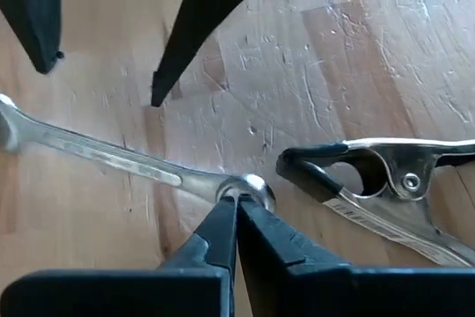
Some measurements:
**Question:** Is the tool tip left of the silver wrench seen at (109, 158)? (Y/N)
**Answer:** N

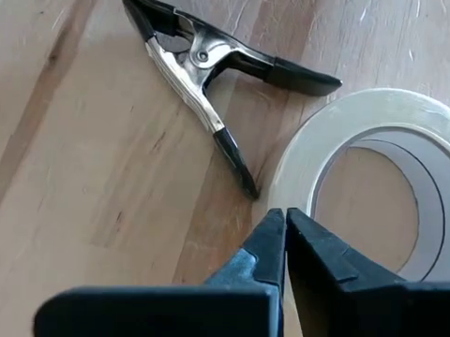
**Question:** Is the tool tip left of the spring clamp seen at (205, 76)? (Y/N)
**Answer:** N

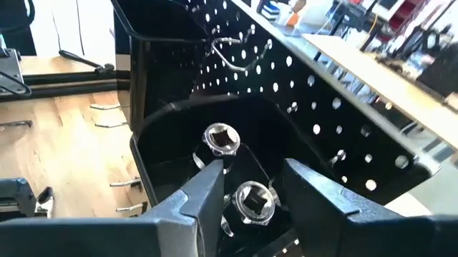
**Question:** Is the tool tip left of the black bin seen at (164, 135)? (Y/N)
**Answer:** N

